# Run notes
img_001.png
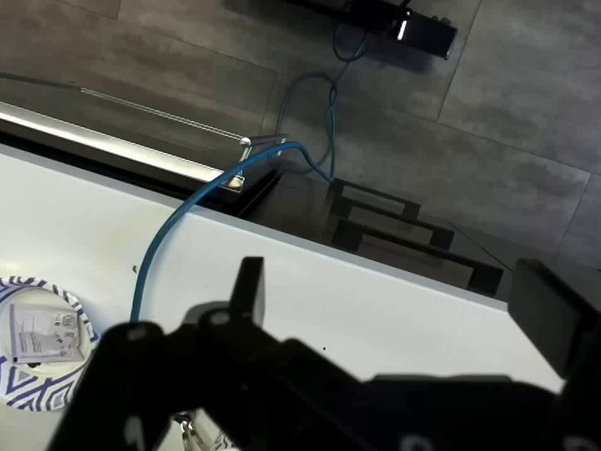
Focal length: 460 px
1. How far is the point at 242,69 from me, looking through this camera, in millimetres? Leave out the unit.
1278
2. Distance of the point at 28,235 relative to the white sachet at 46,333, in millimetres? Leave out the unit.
105
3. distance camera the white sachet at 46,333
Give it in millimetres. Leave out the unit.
487
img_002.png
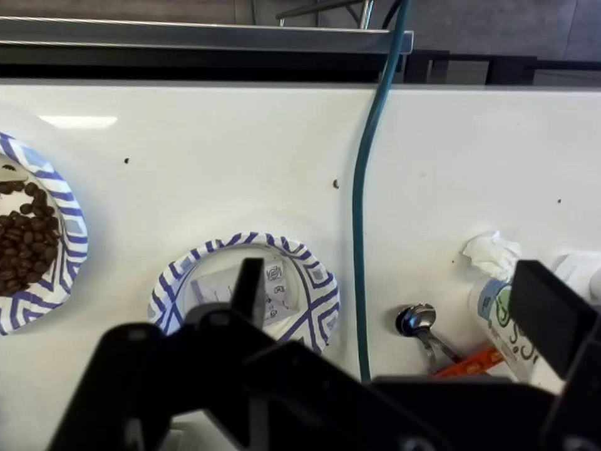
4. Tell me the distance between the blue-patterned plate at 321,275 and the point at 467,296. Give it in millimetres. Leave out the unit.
166
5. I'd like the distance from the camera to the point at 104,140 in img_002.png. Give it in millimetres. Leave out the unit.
324
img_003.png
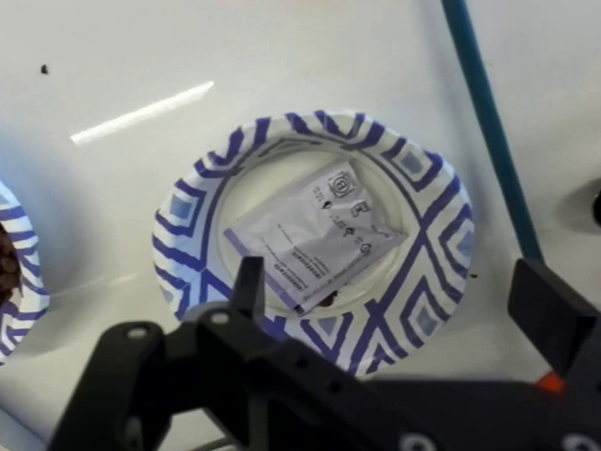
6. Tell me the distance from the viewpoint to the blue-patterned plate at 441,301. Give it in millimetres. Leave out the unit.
227
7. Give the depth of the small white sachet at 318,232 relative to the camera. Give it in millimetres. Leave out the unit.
236
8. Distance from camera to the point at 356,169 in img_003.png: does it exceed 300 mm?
No
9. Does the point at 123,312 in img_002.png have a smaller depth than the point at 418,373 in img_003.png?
No
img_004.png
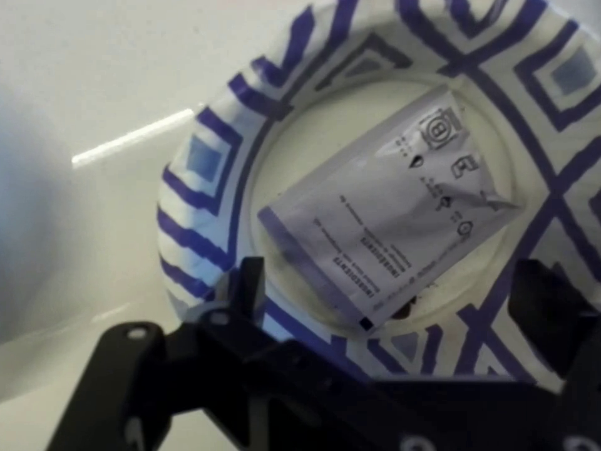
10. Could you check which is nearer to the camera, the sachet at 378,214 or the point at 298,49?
point at 298,49
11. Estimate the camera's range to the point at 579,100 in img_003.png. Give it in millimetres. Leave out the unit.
215
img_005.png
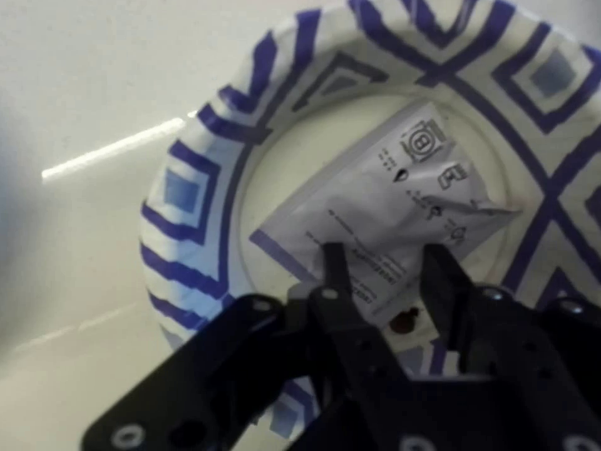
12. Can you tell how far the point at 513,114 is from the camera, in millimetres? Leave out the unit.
140
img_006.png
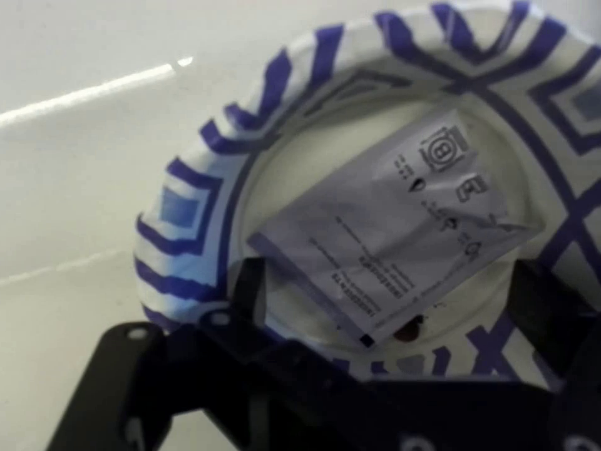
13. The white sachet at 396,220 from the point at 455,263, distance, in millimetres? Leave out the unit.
26
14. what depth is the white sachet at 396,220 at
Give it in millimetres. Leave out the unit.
149
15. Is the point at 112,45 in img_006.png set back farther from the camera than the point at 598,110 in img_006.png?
Yes
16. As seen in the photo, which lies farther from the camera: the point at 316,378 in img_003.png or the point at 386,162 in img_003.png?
point at 386,162 in img_003.png
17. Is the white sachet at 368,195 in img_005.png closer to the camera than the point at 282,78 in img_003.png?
Yes
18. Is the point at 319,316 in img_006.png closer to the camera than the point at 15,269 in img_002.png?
Yes
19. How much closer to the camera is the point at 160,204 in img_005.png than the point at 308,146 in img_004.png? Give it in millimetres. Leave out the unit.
29
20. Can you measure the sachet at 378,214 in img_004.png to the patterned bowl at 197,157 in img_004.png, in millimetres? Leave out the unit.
70
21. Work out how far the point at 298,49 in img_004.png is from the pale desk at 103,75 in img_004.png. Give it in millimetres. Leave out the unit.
71
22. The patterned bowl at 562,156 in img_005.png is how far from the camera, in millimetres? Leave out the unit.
139
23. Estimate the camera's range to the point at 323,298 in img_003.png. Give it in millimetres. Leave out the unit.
257
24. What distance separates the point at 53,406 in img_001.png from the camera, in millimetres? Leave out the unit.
475
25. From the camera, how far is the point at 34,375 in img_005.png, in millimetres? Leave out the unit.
187
